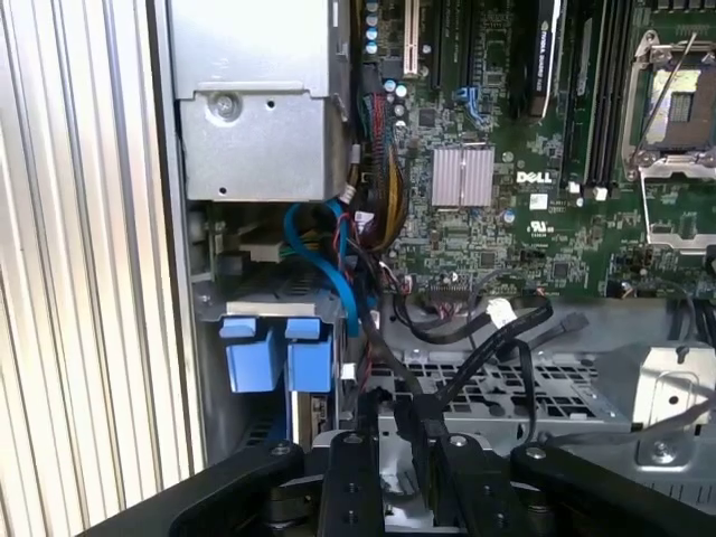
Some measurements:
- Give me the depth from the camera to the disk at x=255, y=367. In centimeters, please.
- ~22.5 centimeters
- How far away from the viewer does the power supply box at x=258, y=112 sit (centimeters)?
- ~18.8 centimeters
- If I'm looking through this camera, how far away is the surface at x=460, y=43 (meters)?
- ~0.307 meters
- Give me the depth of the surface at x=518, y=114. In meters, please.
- ~0.277 meters
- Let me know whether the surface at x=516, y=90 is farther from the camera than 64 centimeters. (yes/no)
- No
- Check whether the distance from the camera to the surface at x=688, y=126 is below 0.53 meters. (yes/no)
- Yes
